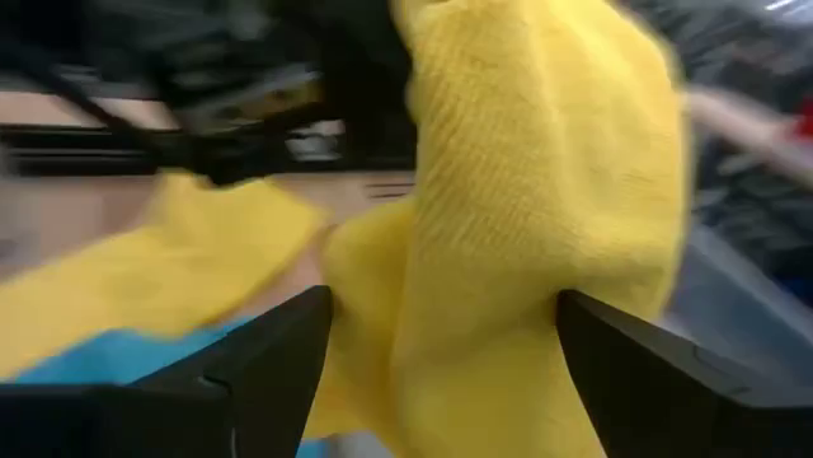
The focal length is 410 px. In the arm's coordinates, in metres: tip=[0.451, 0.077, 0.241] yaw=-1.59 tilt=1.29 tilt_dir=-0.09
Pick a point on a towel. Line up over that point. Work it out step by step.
Towel: pixel (521, 218)
Where the gripper would land: (449, 300)
Error right in the image ~ 0.008 m
Error up in the image ~ 0.001 m
Image right, in the arm's axes = (cos(yaw), sin(yaw)) = (cos(-1.59), sin(-1.59)) = (-0.019, -1.000)
Image up, in the arm's axes = (-sin(yaw), cos(yaw)) = (1.000, -0.019)
Move = error right * image right + error up * image up = 0.008 * (-0.019, -1.000) + 0.001 * (1.000, -0.019) = (0.001, -0.008) m
Goal = tip + move = (0.451, 0.077) + (0.001, -0.008) = (0.452, 0.069) m
Length of the move = sqrt(0.001**2 + (-0.008)**2) = 0.008 m
Lined up before moving (within 0.02 m)? 0.008 < 0.02, so yes
